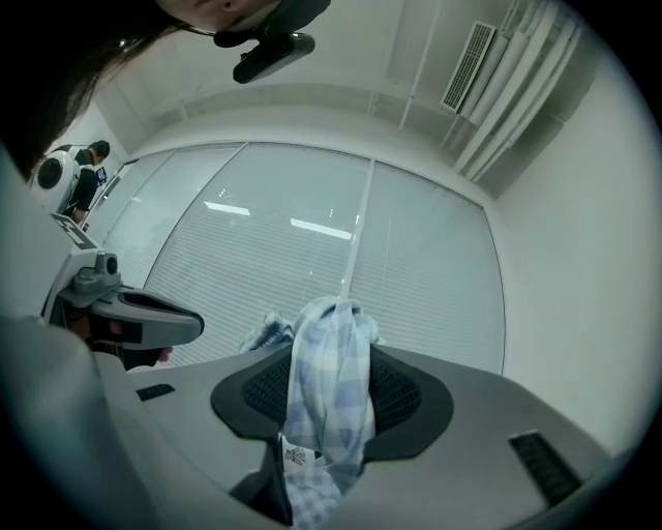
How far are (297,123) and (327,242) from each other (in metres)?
1.516

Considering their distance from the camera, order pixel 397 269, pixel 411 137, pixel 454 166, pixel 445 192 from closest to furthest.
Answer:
pixel 397 269, pixel 445 192, pixel 454 166, pixel 411 137

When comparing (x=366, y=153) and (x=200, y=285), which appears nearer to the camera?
(x=200, y=285)

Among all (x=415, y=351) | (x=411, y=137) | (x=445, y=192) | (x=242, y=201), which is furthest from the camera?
(x=411, y=137)

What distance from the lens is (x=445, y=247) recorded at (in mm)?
802

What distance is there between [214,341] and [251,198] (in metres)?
0.790

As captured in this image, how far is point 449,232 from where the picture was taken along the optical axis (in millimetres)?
855

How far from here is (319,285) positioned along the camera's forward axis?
26.29 inches

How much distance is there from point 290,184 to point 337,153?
1.711 feet

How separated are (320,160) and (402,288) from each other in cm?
103.1

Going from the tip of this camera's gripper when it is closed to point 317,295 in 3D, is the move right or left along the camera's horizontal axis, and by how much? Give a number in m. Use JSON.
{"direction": "left", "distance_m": 0.056}

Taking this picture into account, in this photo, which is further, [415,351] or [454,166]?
[454,166]

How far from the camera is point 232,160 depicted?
100.1 cm

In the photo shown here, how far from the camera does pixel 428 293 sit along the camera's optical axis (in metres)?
0.683

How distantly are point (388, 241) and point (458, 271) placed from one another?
1.495ft

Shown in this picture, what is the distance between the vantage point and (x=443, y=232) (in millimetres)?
849

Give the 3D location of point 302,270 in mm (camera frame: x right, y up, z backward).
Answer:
(-131, -29, -689)

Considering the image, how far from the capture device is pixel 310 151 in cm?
107.8

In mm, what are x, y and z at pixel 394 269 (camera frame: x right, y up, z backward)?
(302, -27, -723)

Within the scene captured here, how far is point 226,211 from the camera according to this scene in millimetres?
792

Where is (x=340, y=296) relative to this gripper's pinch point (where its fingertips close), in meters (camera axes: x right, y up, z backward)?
(0.044, -0.084, -0.544)

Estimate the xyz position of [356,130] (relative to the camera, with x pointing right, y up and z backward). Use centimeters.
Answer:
(25.0, 136.8, -130.8)

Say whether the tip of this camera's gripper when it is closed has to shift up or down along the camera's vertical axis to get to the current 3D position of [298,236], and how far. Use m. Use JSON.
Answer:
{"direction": "up", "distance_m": 0.190}

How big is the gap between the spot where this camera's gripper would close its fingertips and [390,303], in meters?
0.621

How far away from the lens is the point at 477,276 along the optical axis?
0.740 metres

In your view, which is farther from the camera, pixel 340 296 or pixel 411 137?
pixel 411 137

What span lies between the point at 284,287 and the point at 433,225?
0.934m
